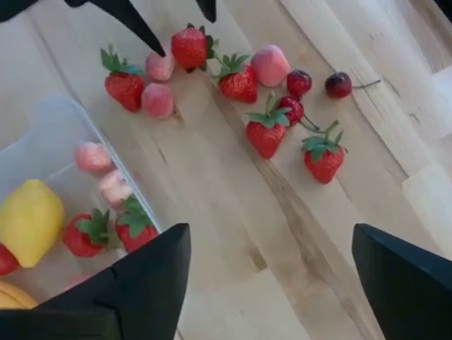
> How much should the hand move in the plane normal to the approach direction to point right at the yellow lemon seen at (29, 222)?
167mm left, 54mm down.
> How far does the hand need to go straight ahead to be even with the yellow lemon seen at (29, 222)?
Roughly 111mm.
